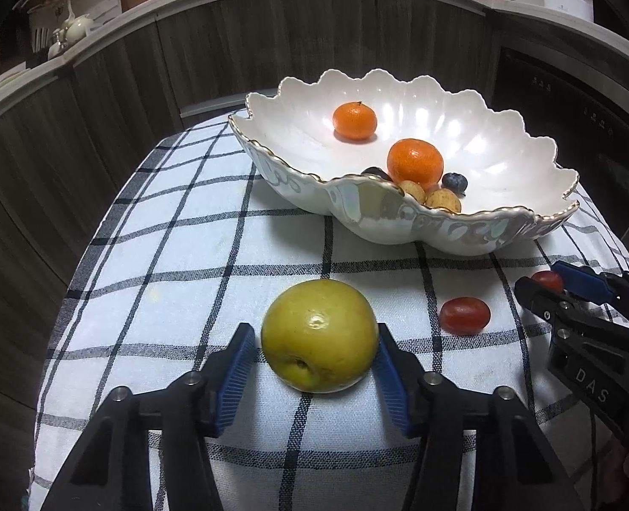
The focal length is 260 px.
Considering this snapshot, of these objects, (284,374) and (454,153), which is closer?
(284,374)

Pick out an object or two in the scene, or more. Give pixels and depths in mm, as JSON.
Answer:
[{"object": "green-yellow apple", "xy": [320, 335], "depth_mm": 86}, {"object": "checked cloth", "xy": [187, 245], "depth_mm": 171}]

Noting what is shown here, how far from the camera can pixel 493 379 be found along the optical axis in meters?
0.100

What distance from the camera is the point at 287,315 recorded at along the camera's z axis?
3.56 inches

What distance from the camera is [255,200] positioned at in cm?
20.0

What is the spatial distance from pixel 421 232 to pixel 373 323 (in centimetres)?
4.7

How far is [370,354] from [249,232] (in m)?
0.119

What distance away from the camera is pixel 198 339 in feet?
0.412

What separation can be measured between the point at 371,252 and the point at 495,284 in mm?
87

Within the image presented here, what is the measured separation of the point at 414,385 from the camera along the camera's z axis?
7.2 cm

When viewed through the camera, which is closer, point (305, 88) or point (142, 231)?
point (142, 231)

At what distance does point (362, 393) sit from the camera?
10.6cm

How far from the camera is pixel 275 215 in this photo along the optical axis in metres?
0.187

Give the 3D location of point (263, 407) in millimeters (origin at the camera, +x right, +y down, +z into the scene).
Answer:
(-23, 69, 103)

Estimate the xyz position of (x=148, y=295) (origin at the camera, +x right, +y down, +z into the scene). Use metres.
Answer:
(-0.107, 0.026, 0.143)

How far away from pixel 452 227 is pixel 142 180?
28.9 centimetres

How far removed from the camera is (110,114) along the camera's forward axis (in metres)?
0.560

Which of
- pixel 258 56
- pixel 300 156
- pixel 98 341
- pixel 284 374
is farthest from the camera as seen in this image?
pixel 258 56
